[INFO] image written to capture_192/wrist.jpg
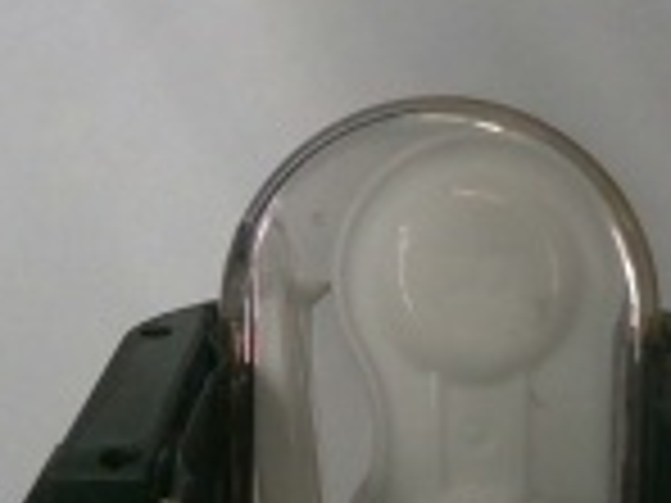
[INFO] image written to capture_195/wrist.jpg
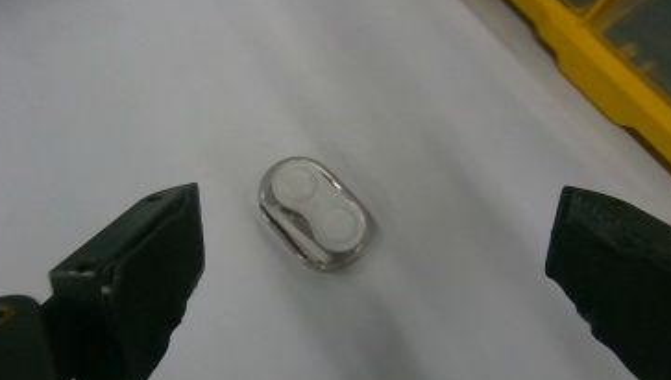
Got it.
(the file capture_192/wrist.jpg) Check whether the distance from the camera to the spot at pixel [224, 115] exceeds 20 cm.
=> Yes
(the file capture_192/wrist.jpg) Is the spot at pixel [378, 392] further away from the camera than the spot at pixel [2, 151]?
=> No
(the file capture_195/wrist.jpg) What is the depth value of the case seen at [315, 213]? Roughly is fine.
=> I'd say 20 cm.
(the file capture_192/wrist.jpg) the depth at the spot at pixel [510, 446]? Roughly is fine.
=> Its depth is about 8 cm.
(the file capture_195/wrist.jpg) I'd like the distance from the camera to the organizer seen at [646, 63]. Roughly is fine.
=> It's about 22 cm away.
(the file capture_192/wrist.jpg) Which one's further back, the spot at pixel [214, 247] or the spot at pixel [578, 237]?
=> Farther: the spot at pixel [214, 247]
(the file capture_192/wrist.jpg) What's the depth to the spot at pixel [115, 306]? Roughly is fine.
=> It's 25 cm away.
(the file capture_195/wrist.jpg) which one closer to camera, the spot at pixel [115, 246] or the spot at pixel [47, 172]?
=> The spot at pixel [115, 246] sits closer.
